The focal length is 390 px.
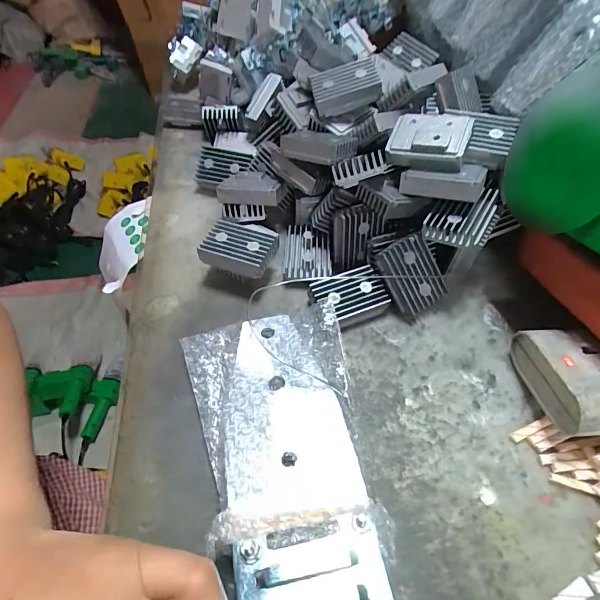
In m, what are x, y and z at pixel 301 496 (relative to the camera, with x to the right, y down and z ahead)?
(0.001, 0.083, 0.165)

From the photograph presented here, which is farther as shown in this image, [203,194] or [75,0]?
[75,0]

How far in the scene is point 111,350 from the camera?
3.987 feet

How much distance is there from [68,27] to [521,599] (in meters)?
2.844

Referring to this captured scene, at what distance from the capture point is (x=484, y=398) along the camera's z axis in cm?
22.2

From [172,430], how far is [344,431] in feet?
0.306

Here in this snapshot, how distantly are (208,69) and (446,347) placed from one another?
33.4cm

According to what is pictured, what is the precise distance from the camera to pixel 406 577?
0.565 feet

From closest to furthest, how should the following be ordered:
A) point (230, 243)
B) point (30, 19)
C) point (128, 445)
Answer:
point (128, 445)
point (230, 243)
point (30, 19)

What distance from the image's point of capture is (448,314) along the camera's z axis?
25.9 centimetres

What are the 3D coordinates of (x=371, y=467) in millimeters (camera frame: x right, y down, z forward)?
(37, 86, 200)

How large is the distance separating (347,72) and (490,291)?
0.181 m

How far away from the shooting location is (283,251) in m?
0.290

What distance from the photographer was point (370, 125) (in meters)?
0.255

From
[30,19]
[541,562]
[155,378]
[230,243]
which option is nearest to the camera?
[541,562]

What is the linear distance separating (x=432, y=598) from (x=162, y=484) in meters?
0.134

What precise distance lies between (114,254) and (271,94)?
18.6cm

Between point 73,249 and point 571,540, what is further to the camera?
point 73,249

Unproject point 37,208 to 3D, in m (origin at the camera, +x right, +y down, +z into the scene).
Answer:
(-0.935, -0.326, 1.385)

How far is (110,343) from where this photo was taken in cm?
121.8

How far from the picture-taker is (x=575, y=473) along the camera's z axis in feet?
0.643

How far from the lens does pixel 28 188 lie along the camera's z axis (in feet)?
4.552

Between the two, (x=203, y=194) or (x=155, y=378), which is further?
(x=203, y=194)
